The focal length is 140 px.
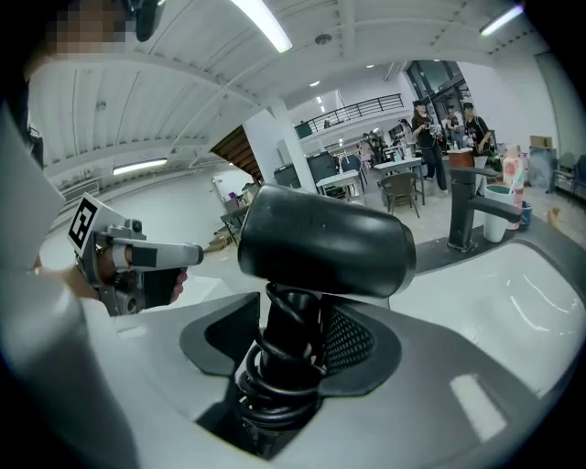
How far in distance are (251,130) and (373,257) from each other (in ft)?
11.91

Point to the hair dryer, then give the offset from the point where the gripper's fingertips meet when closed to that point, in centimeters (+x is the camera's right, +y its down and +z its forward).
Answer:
(323,241), offset (2.5, -4.6, -2.8)

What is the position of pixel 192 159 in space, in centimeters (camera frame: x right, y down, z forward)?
(-291.1, -201.7, 328.2)

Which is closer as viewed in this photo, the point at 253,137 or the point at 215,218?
the point at 253,137

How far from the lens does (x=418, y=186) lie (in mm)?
1919

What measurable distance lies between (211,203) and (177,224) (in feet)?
4.80

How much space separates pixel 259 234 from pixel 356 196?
274.7 centimetres

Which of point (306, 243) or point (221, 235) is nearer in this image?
point (306, 243)

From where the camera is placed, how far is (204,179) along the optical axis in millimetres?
4293

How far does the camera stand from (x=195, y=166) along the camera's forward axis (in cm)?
360.3

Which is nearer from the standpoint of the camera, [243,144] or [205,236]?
[243,144]

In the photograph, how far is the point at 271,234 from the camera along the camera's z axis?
78mm

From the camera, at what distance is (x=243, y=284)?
177.3cm

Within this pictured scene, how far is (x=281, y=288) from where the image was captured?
3.48 inches

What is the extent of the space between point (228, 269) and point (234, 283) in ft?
1.87

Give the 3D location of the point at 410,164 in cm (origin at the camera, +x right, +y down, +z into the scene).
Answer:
(180.3, -98.3, 161.4)

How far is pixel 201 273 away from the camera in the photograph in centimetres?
259.0

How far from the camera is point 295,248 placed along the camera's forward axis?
0.08 m
